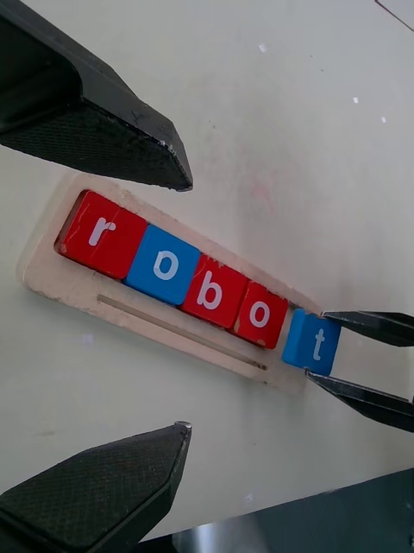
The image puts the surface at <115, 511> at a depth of 6.5cm.
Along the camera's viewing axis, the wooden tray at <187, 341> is 17.5cm out.
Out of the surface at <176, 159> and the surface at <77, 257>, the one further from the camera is the surface at <77, 257>.
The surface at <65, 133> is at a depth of 6.6cm.
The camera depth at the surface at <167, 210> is 17.8cm.
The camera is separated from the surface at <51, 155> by 7.6cm.
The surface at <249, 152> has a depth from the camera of 20.8cm.
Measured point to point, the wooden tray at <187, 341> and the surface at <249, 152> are 11.9cm apart.
